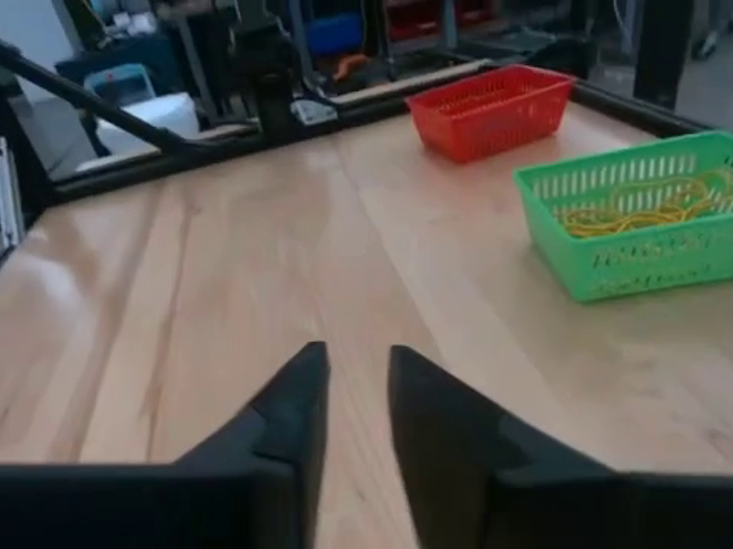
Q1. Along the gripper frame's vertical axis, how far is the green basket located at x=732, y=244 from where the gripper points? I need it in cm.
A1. Down 2.7 cm

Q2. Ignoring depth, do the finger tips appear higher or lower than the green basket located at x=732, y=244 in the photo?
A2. Lower

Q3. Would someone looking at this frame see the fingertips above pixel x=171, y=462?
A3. Yes

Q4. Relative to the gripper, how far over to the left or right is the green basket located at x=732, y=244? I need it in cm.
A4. Right 23.2 cm

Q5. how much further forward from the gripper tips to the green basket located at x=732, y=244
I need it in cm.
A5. 18.0 cm

